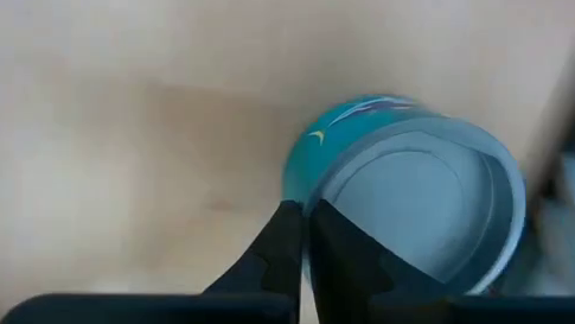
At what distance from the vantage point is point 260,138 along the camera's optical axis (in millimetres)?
128

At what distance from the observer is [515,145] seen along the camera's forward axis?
148 millimetres

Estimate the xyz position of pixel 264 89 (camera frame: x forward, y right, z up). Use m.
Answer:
(0.122, -0.007, 0.023)

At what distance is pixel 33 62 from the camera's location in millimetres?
106

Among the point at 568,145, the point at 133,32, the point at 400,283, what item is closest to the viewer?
the point at 400,283

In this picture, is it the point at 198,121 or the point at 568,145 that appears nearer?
the point at 198,121

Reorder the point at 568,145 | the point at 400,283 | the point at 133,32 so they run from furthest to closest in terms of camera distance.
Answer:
the point at 568,145, the point at 133,32, the point at 400,283

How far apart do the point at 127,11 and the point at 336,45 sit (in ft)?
0.208

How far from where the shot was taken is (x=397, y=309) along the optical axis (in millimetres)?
50

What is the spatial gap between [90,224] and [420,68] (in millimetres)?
123

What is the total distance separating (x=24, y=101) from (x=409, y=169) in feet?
0.393

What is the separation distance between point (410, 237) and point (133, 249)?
0.096m

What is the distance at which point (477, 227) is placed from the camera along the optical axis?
0.130 meters

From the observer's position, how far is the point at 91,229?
128 mm

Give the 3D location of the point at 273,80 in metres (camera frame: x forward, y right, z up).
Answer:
(0.121, -0.005, 0.026)

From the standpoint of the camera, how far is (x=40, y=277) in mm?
132

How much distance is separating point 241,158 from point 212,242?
3.4cm

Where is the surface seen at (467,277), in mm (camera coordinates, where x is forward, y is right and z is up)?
(129, 59, -37)

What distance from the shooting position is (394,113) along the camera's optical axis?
11.5 cm

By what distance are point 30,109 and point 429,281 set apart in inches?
4.60

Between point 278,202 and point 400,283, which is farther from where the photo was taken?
point 278,202

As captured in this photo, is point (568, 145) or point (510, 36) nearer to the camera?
point (510, 36)

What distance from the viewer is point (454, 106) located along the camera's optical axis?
5.38 inches
